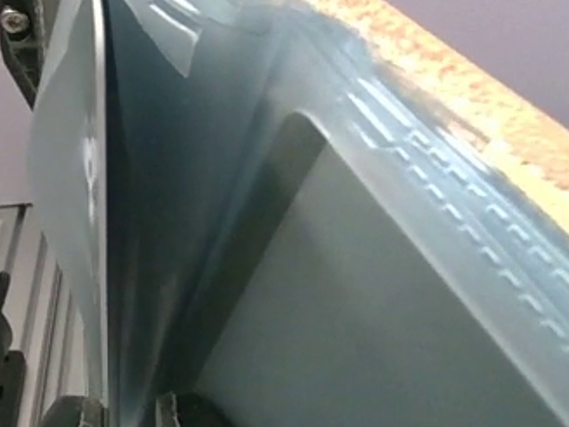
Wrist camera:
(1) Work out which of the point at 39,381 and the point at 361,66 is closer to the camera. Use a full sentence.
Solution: From the camera's viewpoint, the closer of the point at 39,381 and the point at 361,66 is the point at 361,66.
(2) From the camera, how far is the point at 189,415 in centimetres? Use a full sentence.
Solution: The point at 189,415 lies at roughly 8.2 centimetres from the camera.
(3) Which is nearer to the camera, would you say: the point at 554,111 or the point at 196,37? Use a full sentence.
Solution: Out of the point at 554,111 and the point at 196,37, closest to the camera is the point at 196,37.
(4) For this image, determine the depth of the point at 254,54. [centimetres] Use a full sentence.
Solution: Looking through the camera, the point at 254,54 is about 7.8 centimetres away.
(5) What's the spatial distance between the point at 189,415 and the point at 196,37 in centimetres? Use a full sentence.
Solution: The segment joining the point at 189,415 and the point at 196,37 has a length of 4.1 centimetres.
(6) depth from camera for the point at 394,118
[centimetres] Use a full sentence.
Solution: The camera is separated from the point at 394,118 by 6.8 centimetres.
